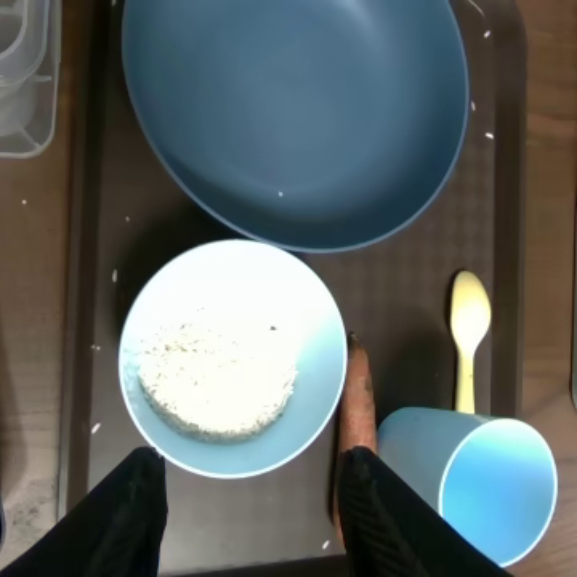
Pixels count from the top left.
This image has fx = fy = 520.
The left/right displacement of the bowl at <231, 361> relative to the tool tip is 0.3 inches to the left.
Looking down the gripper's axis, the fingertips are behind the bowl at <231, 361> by 7.1 inches.
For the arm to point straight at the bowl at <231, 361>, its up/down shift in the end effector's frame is 3.8 inches down.
